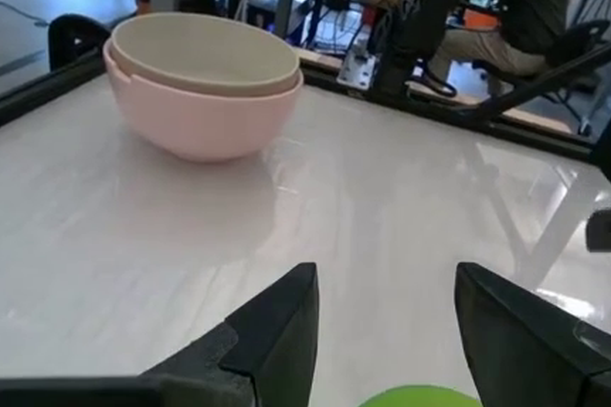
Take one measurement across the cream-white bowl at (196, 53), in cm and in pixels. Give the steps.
Real span ~ 16.8 cm
Opposite edges: (112, 41), (297, 68)
Span in the image = sqrt((297 - 112)**2 + (68 - 41)**2) = 187 px
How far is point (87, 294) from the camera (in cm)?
29.4
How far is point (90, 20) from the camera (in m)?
0.566
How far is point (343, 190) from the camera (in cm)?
49.6
